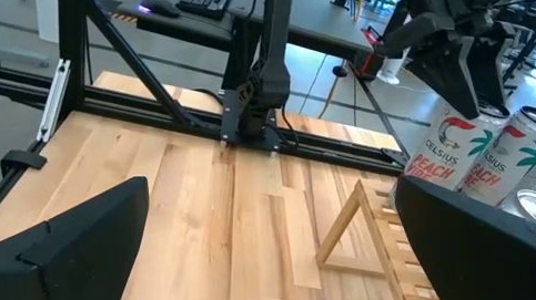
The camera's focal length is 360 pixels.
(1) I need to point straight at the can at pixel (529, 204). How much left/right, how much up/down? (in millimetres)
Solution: right: 223 mm; down: 104 mm
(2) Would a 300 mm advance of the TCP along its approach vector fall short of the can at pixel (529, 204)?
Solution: no
